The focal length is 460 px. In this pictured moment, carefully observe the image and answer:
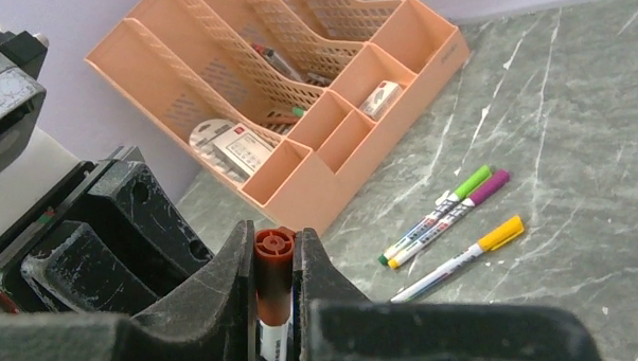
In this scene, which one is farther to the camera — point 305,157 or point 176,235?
point 305,157

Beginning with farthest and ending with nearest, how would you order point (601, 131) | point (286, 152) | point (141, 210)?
1. point (286, 152)
2. point (601, 131)
3. point (141, 210)

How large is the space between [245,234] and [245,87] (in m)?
0.662

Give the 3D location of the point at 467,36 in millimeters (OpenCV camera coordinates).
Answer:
(198, -192, 621)

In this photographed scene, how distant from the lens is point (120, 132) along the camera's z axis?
0.756m

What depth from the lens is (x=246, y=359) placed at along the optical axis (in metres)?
0.100

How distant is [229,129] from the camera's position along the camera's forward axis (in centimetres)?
70.3

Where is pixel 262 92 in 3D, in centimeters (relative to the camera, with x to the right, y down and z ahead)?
(-9.7, -14.9, 77.5)

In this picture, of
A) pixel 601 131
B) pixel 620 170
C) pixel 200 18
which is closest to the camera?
pixel 620 170

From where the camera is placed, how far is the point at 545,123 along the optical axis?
18.18 inches

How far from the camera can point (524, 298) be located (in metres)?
0.368

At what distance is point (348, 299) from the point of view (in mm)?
86

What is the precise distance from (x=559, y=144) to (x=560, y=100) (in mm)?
60

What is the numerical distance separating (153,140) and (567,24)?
2.096ft

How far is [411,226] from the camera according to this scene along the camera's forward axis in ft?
1.566

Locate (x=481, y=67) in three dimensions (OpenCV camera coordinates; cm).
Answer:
(19.7, -13.8, 56.8)

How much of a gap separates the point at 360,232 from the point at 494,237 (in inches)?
5.94

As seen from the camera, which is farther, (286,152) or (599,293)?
(286,152)

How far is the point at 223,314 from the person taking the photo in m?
0.078

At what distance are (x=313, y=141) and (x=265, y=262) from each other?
1.469ft

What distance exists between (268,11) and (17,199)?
0.607 m

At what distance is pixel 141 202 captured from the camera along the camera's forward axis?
16.5 centimetres

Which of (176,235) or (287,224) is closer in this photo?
(176,235)
